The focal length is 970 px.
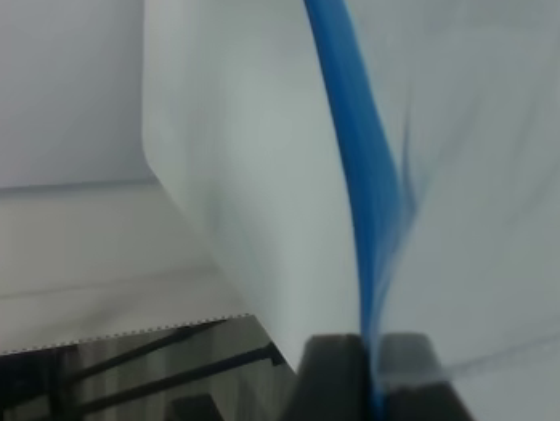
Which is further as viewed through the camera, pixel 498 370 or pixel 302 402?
pixel 498 370

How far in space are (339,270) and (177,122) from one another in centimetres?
28.0

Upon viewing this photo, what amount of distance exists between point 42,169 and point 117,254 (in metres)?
0.528

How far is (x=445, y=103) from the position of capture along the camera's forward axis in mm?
399

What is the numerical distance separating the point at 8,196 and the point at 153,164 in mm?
574

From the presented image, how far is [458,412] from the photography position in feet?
0.318

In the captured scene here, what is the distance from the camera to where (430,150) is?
1.350 ft

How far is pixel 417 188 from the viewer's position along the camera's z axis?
1.389 ft

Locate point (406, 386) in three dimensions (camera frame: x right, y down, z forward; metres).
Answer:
(0.013, 0.019, 0.104)

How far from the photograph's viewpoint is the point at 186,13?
0.695 meters

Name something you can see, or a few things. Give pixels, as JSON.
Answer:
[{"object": "strip", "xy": [336, 69]}]

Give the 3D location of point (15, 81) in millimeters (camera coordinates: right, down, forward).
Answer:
(-226, -111, 854)

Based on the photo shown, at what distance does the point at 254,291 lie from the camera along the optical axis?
2.081 feet

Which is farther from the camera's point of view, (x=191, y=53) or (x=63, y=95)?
(x=63, y=95)

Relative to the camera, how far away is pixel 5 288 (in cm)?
142.0

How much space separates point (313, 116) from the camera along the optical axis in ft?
1.697

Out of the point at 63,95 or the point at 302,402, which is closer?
the point at 302,402

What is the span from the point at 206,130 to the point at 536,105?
1.212 ft
